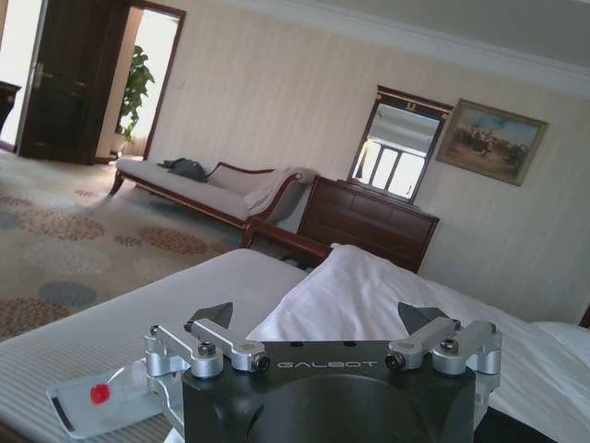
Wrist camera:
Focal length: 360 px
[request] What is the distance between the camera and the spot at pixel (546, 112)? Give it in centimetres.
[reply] approximately 317.2 centimetres
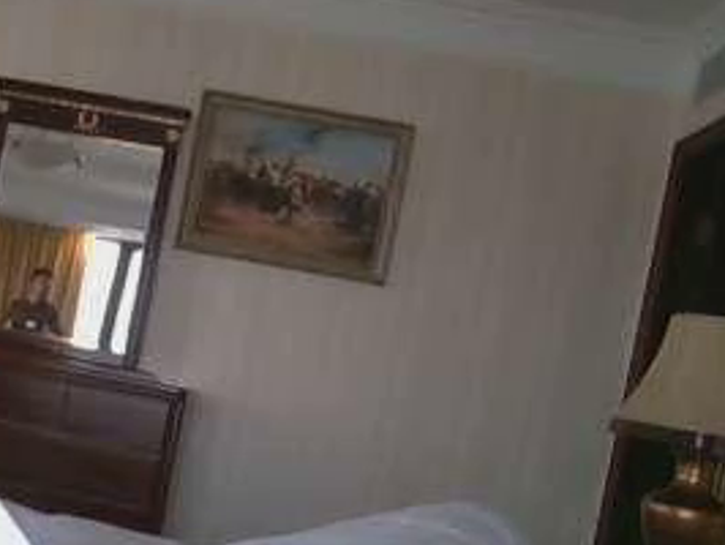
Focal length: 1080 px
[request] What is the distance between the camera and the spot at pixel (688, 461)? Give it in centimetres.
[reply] approximately 276.4 centimetres
